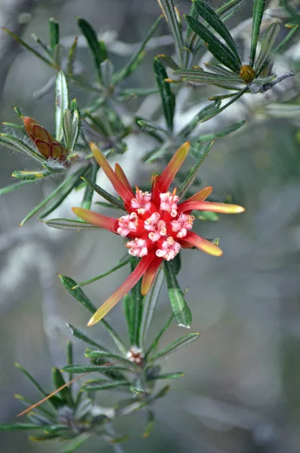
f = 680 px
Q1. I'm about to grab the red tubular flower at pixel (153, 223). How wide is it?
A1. About 1.8 inches.

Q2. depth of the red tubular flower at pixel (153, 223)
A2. About 7.4 inches.

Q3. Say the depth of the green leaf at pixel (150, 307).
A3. About 8.3 inches.

